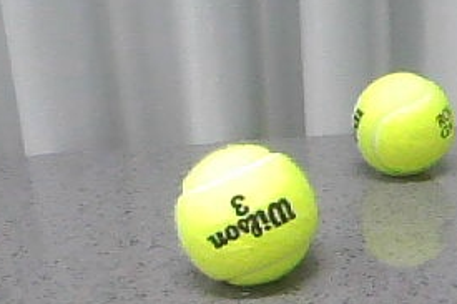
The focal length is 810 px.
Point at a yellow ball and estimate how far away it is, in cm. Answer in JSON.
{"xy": [246, 211], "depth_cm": 36.7}
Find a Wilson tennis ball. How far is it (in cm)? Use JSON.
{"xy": [404, 117], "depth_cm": 51.8}
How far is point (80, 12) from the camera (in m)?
0.655
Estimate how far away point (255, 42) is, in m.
0.676
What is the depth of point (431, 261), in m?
0.412
